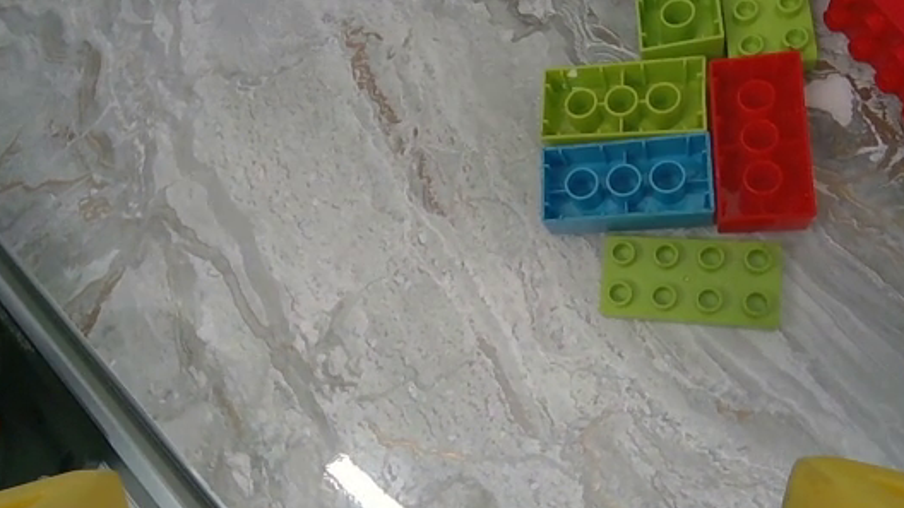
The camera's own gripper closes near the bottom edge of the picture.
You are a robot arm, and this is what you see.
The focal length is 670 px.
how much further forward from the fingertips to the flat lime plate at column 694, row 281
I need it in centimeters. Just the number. 15.0
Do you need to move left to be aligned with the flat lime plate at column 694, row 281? no
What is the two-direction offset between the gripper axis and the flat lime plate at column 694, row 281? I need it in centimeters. 9.1 right, 4.7 down
